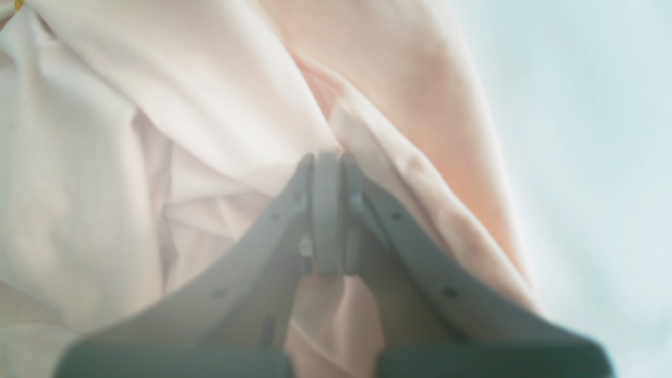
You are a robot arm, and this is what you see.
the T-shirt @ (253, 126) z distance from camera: 0.117 m.
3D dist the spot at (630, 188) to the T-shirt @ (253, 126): 0.130 m.
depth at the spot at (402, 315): 0.072 m.
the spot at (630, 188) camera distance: 0.087 m.
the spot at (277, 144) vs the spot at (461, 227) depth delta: 0.022 m.
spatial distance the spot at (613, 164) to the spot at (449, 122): 0.051 m.
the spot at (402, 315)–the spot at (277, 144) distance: 0.078 m.
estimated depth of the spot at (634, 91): 0.088 m.
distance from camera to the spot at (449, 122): 0.104 m.
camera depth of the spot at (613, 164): 0.089 m.
